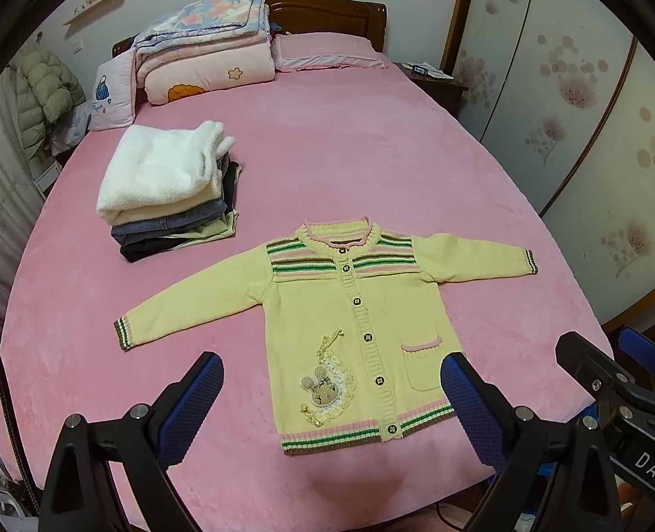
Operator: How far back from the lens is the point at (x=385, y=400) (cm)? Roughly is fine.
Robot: about 35 cm
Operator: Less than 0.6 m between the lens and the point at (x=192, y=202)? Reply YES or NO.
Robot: YES
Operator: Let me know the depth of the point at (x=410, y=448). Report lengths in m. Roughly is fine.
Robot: about 0.31 m
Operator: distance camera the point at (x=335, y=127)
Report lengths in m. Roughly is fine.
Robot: about 0.79 m
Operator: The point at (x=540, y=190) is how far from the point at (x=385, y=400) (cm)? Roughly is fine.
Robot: about 150 cm
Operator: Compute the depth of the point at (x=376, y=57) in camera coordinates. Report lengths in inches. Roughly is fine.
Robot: about 47 in
